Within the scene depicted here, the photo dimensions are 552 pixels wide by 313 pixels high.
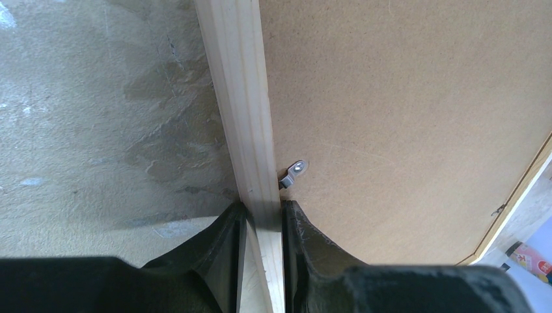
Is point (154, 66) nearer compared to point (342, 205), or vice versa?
point (154, 66)

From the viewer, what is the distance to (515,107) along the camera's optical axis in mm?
211

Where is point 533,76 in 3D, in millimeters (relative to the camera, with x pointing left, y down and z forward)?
(-180, -58, 196)

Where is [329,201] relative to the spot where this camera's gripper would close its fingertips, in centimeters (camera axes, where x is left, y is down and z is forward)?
(-3.8, 0.1, 2.5)

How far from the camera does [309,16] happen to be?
0.101m

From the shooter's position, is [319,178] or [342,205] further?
[342,205]

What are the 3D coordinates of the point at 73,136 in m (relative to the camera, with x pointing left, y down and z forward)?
(0.071, -0.008, 0.095)

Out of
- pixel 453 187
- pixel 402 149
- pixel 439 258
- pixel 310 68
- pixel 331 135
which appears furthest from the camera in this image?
pixel 439 258

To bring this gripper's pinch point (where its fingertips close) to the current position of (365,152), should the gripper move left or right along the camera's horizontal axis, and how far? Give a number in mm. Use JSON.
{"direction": "right", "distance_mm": 57}

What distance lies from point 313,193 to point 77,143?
0.113m

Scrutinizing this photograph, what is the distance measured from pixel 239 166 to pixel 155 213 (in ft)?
0.146

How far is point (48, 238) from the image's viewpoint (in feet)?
0.366

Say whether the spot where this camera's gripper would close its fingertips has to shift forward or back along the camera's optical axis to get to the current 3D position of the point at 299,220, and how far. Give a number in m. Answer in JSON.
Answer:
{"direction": "back", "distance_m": 0.037}

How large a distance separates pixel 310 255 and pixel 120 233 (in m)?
0.095

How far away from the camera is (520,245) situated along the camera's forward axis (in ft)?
1.969

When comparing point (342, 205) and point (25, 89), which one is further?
point (342, 205)

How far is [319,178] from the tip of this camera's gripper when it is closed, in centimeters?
3.4

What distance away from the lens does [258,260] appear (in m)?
0.176

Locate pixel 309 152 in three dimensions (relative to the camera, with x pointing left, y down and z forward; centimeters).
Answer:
(-1.5, -0.3, 14.1)

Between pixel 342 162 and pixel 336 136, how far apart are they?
2.0 cm

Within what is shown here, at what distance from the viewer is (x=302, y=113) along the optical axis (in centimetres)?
12.5

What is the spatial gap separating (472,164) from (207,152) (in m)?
0.227

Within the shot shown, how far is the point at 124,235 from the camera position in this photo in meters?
0.127

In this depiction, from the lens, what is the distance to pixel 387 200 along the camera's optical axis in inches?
8.05

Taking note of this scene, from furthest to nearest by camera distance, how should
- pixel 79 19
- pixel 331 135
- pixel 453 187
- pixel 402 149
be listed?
pixel 453 187, pixel 402 149, pixel 331 135, pixel 79 19

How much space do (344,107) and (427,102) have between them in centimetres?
6.1

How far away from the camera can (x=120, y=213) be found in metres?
0.120
